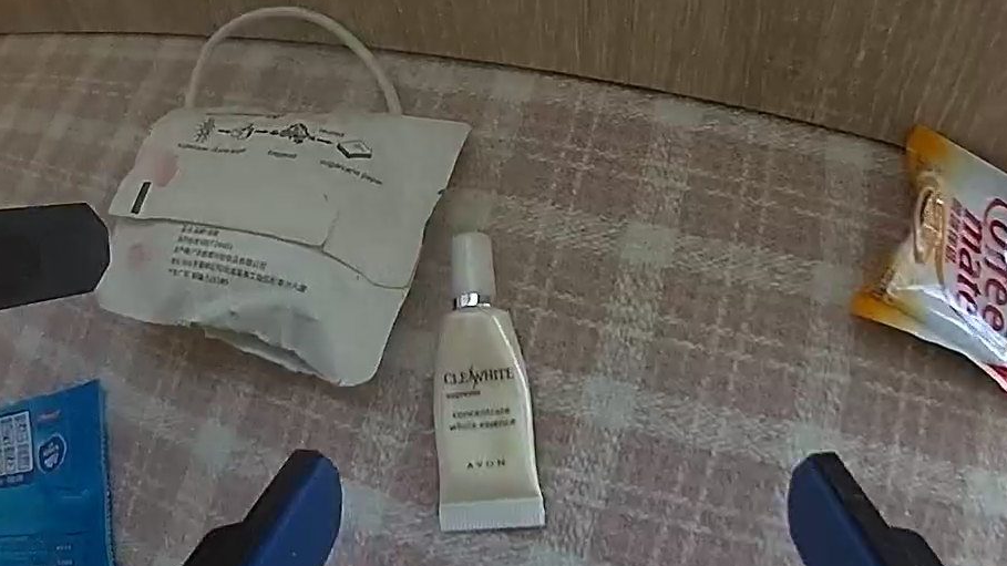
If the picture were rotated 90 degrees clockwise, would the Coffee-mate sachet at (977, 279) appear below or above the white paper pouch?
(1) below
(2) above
(1) below
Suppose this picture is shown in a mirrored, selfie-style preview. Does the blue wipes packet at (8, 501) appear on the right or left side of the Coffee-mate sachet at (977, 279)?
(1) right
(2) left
(1) right
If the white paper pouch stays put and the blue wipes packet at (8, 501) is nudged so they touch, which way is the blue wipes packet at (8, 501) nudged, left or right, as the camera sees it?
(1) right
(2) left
(1) right
